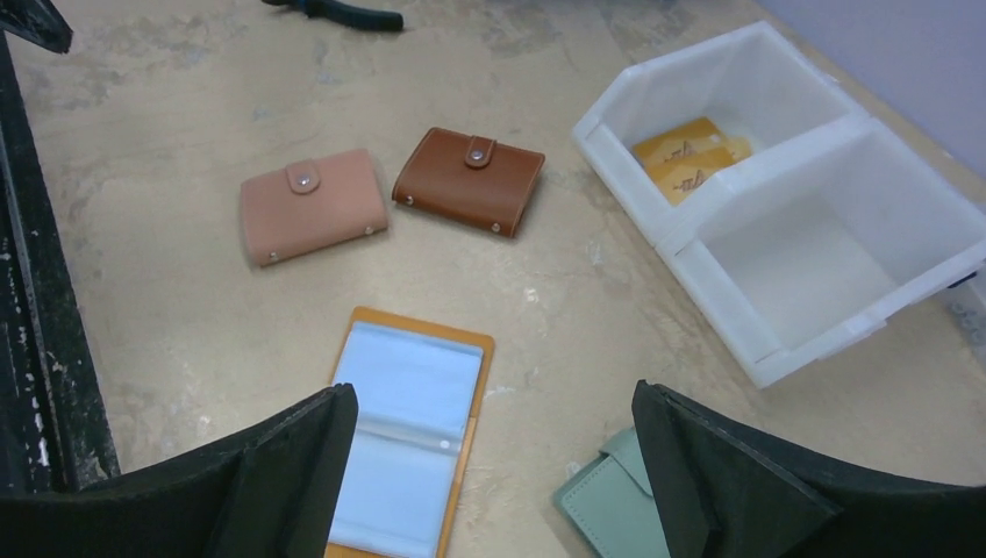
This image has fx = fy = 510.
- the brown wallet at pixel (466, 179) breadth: 10 centimeters
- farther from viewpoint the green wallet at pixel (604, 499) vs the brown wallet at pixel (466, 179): The brown wallet
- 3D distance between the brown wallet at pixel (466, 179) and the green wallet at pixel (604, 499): 25 centimeters
